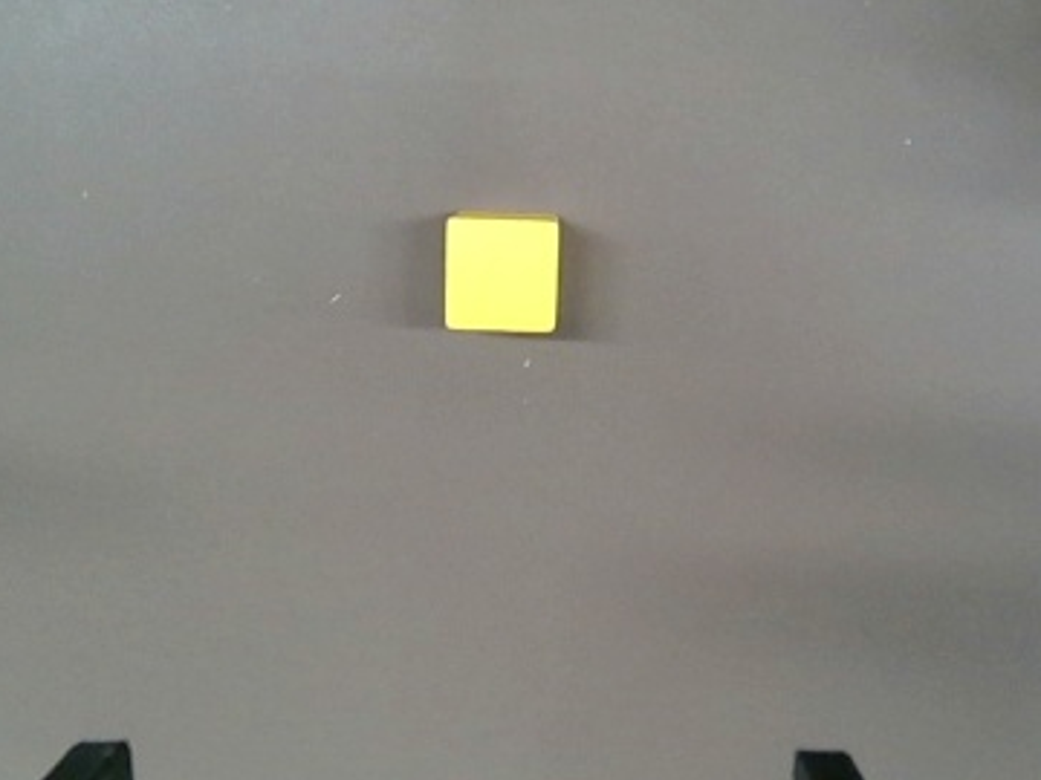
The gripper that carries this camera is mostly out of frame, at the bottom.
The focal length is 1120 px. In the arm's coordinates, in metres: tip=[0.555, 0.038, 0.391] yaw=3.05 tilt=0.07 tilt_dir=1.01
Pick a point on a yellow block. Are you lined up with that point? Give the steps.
Yellow block: at (498, 252)
Going straight down, the gripper lands at: (542, 354)
Offset right in the picture ≈ -0.018 m
Offset up in the picture ≈ 0.053 m
Picture right, in the arm's axes = (cos(yaw), sin(yaw)) = (cos(3.05), sin(3.05)) = (-0.996, 0.091)
Picture up, in the arm's axes = (-sin(yaw), cos(yaw)) = (-0.091, -0.996)
Move = offset right × picture right + offset up × picture up = -0.018 × (-0.996, 0.091) + 0.053 × (-0.091, -0.996) = (0.013, -0.054) m
New position = tip + move = (0.555, 0.038) + (0.013, -0.054) = (0.568, -0.016) m
Length of the move = √(0.013² + (-0.054)²) = 0.056 m
Lined up (within 0.02 m)? 0.056 ≥ 0.02, so no
